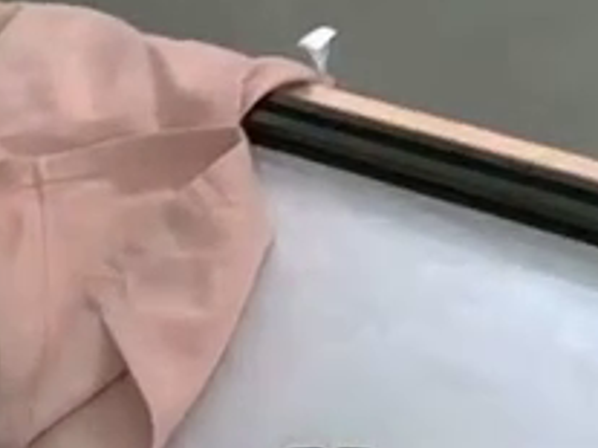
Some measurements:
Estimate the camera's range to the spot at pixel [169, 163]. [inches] about 17.4 inches
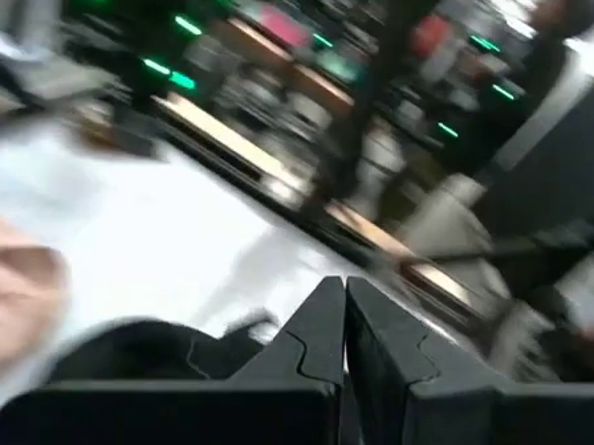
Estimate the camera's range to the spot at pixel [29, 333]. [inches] about 12.4 inches
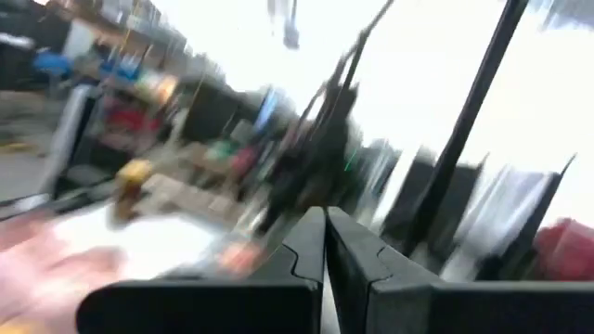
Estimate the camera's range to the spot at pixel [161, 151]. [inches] about 174.5 inches
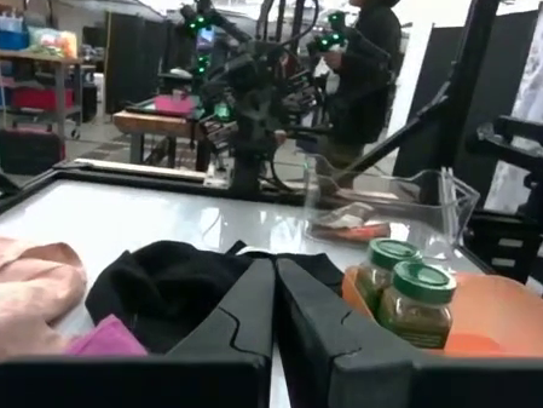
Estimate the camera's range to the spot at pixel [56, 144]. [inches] about 133.5 inches
